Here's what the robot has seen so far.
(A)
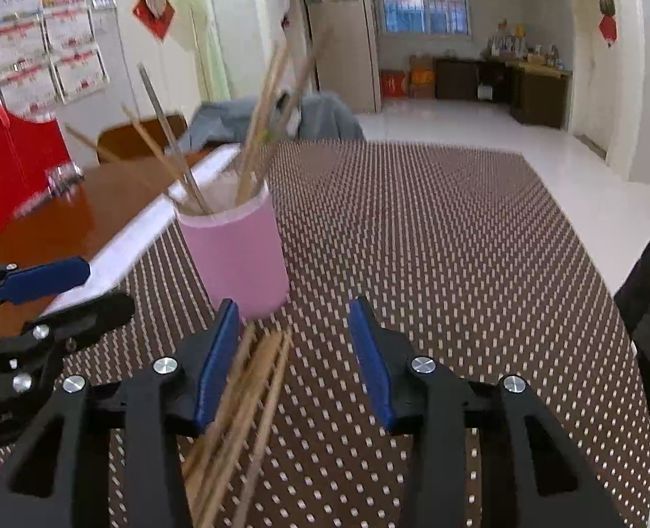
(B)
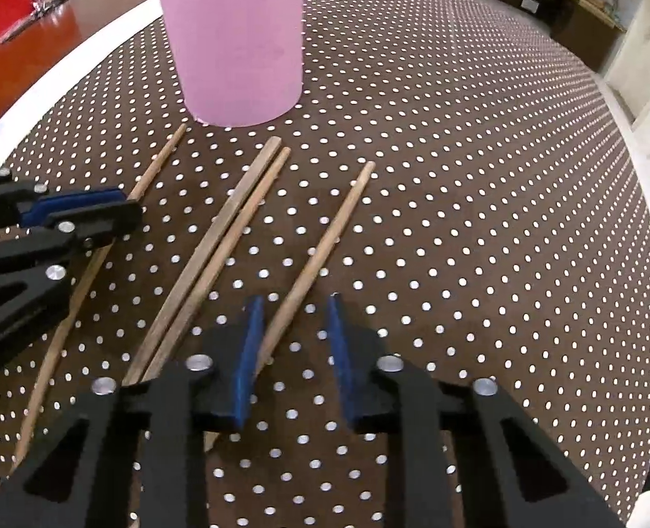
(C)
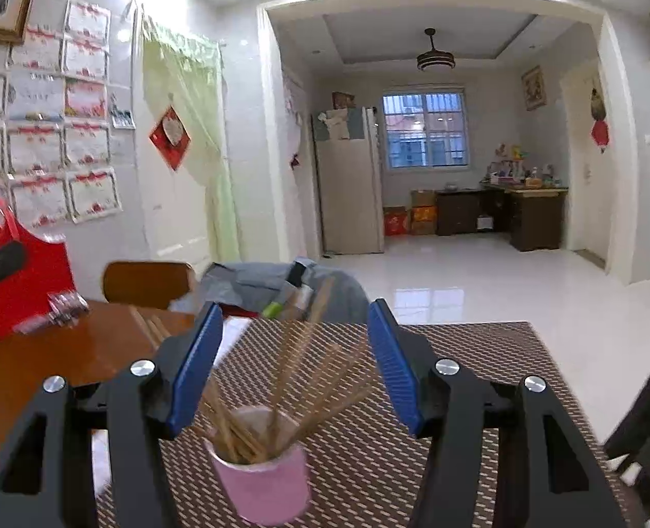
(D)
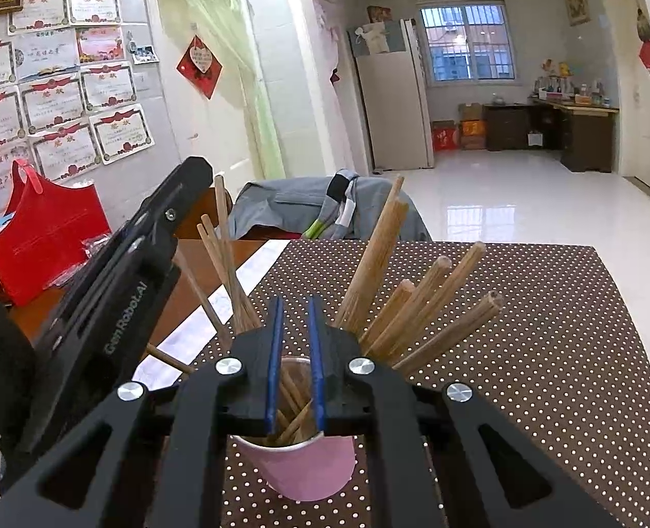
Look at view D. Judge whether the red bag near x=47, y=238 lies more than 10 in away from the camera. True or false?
True

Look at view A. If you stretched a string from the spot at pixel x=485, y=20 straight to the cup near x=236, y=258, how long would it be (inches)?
Around 200.6 in

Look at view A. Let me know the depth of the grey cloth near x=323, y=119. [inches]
Around 26.7 in

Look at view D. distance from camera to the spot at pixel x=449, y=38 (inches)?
Around 130.1 in

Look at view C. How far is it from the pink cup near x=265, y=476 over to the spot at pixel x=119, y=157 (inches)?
Around 57.1 in

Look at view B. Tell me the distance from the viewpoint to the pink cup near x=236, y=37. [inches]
Around 4.5 in

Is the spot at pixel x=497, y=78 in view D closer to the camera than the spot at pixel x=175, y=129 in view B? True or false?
False

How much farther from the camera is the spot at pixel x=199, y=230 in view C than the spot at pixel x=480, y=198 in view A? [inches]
64.5 in

